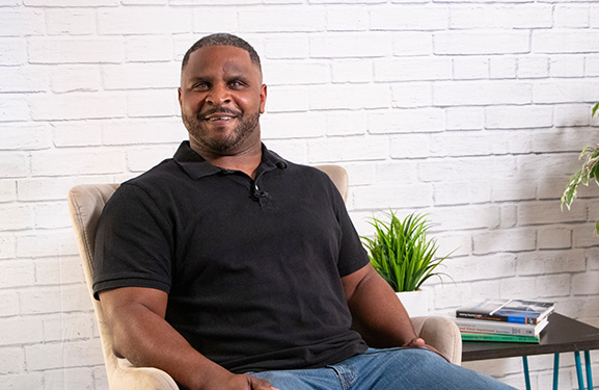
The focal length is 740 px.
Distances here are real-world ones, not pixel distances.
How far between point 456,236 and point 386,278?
1.65 feet

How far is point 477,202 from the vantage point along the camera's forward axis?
8.70 ft

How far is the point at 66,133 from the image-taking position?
2.30m

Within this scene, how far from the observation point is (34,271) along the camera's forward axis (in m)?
2.32

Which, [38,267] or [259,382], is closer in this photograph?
[259,382]

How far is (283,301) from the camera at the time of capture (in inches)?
65.4

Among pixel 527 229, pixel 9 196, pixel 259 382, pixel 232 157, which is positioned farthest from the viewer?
pixel 527 229

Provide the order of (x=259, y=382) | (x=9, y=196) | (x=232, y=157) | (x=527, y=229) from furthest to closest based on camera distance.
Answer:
(x=527, y=229) > (x=9, y=196) > (x=232, y=157) > (x=259, y=382)

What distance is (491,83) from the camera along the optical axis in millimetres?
2623

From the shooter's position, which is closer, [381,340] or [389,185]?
[381,340]

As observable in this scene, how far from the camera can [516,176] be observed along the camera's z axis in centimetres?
268

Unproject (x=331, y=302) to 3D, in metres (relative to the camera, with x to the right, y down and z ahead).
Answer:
(0.08, 0.25, 1.76)

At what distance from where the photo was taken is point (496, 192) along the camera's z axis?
8.74 feet

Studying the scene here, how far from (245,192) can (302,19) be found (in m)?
0.91

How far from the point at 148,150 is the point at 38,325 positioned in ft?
2.11

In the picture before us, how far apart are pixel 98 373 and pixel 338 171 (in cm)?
102

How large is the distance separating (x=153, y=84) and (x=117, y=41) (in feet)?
0.56

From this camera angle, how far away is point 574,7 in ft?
8.72

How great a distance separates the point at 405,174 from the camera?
2576mm

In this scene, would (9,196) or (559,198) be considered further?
(559,198)

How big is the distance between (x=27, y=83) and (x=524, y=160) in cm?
171

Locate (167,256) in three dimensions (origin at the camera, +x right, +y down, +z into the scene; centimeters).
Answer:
(-29, 13, 162)

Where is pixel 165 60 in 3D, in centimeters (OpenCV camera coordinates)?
(-43, -43, 236)
